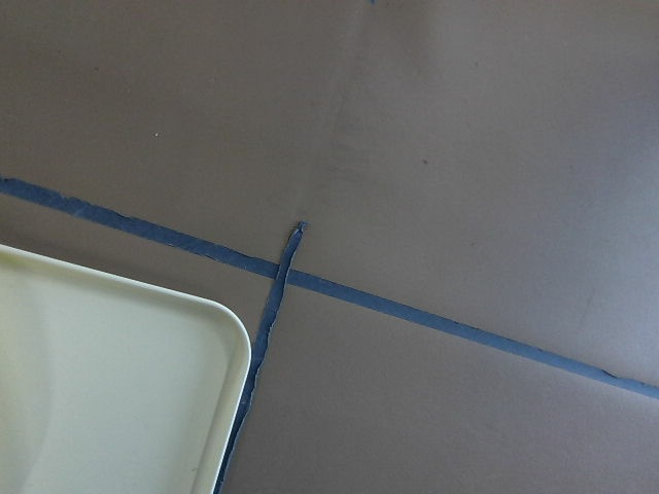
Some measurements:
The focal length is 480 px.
Q1. For this image, determine the depth of the spot at (222, 431).
A1. About 0.290m.

Q2. depth of the spot at (470, 226)
A2. About 0.363m.

Q3. distance camera the spot at (305, 213)
A3. About 0.320m.

Q4. What depth would a depth sensor at the camera report for the spot at (237, 328)?
A4. About 0.293m.

